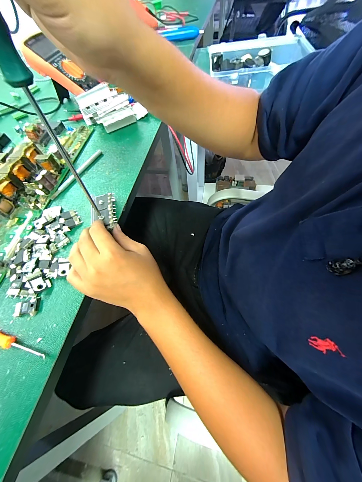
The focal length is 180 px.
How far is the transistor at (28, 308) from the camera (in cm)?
22.3
